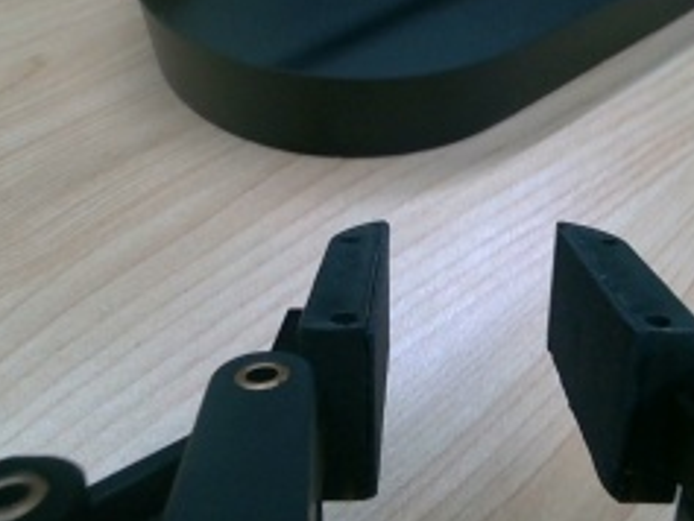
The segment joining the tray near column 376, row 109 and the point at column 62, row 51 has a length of 12.2 centimetres.
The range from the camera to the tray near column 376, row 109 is 18.3 centimetres.
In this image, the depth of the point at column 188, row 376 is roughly 15.5 centimetres.
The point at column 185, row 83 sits 20.3 centimetres from the camera.
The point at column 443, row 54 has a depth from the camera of 22.4 centimetres.
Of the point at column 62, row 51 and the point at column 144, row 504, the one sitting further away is the point at column 62, row 51.
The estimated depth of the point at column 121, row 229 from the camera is 18.2 centimetres.
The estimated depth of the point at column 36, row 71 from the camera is 22.5 centimetres.
